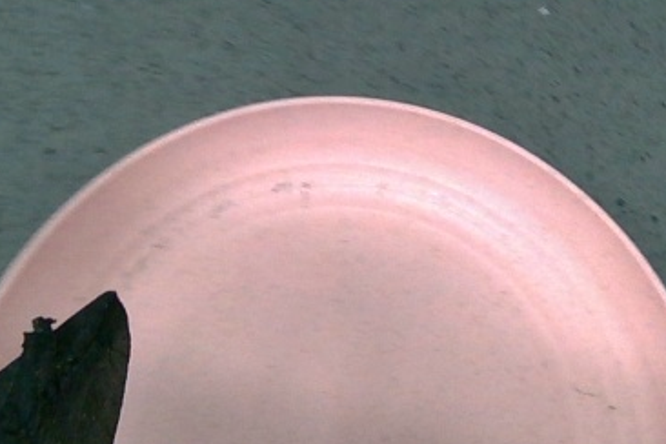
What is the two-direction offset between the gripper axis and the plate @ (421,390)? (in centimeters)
Right: 1.1 centimeters, then down: 11.0 centimeters.

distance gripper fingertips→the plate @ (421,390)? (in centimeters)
About 14.6 centimeters.

